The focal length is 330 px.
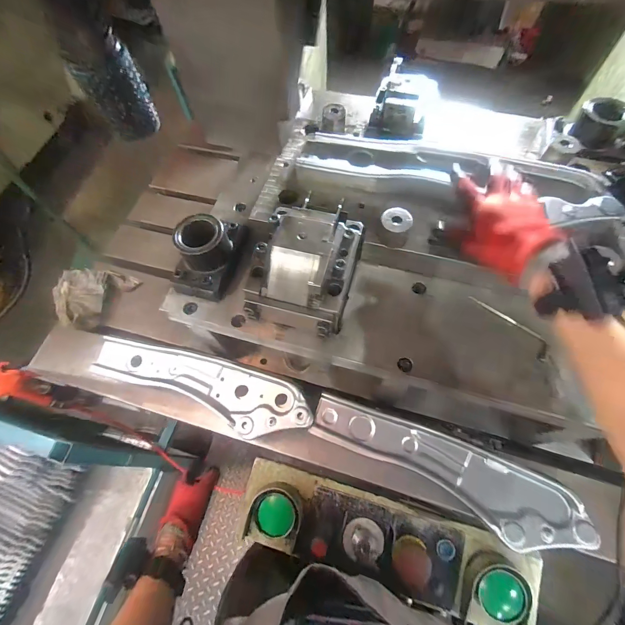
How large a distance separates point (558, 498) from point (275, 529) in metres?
0.463

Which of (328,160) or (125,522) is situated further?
(125,522)

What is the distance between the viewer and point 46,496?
0.892 m

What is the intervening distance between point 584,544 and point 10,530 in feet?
4.124

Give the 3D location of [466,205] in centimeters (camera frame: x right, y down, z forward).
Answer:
(19.7, -13.6, 41.9)

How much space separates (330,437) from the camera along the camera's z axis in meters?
0.569

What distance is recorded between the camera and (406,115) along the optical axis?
1.811 ft

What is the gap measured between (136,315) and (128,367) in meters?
0.178

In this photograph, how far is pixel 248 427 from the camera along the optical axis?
22.54 inches

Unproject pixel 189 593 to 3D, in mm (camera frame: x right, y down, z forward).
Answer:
(-251, 575, 669)

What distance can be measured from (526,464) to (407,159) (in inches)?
22.38

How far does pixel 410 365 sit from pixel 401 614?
24.6 cm

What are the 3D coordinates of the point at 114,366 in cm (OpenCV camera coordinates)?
(-38.7, 10.5, 64.0)

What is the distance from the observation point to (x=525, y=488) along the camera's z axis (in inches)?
19.91

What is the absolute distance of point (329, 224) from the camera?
415 mm

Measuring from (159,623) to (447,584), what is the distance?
1.449 feet

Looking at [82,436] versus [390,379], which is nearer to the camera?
[390,379]

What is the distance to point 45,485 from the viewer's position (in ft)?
2.900

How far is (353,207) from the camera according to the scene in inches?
19.49

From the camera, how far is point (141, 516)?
0.957m

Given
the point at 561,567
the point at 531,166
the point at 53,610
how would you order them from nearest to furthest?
1. the point at 531,166
2. the point at 561,567
3. the point at 53,610

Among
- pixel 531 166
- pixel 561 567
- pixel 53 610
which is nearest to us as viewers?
pixel 531 166

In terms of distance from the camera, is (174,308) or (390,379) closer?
(174,308)
